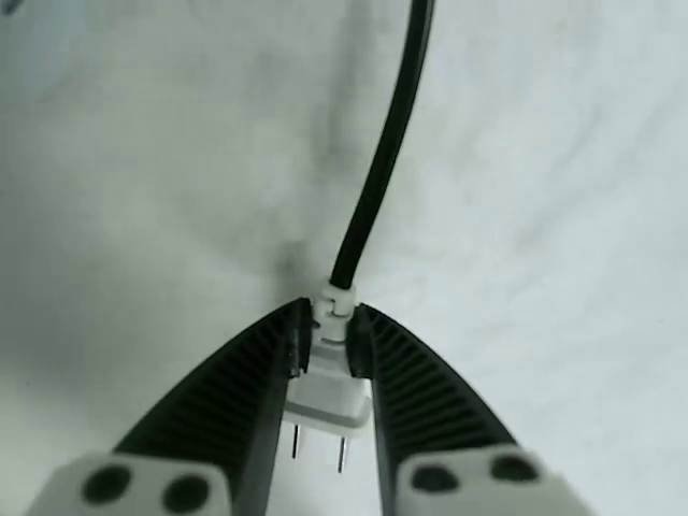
the spot at pixel (266,211) depth estimate (millimetres) ... 120
the white two-prong plug at (323,392) z distance from camera (millimetres) ... 131
range to the spot at pixel (435,174) (millimetres) ... 114
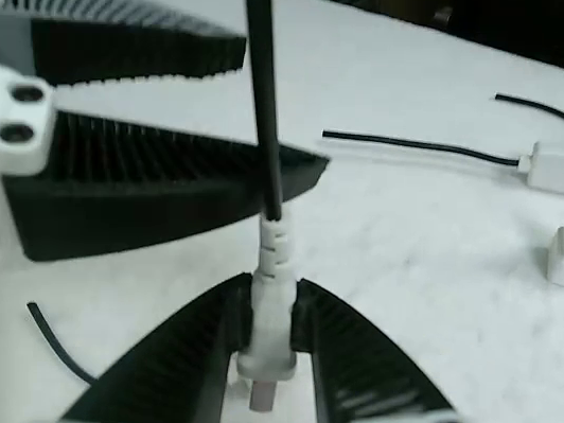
the white two-prong plug at (265,319) depth estimate (millimetres) ... 124
the spot at pixel (543,245) z distance from camera (millimetres) ... 285
range to the spot at pixel (453,184) (millimetres) ... 329
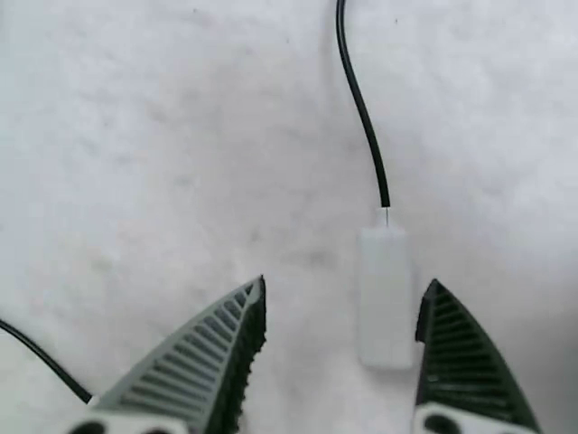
the table at (135,135) depth estimate (millimetres) ... 162
the spot at pixel (297,27) z distance from camera (millimetres) ... 146
range to the spot at pixel (155,340) (millimetres) ... 179
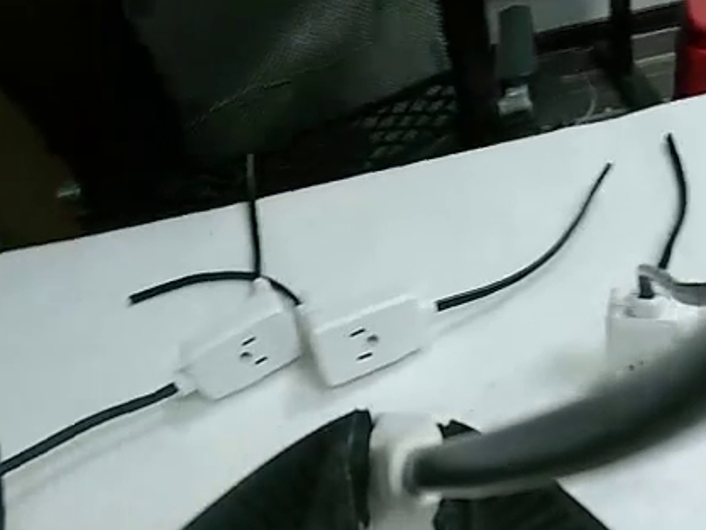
the white plug at (393,478) depth estimate (millimetres) ... 121
the spot at pixel (19,442) z distance from camera (millimetres) ... 384
range to the spot at pixel (12,314) (millimetres) ... 478
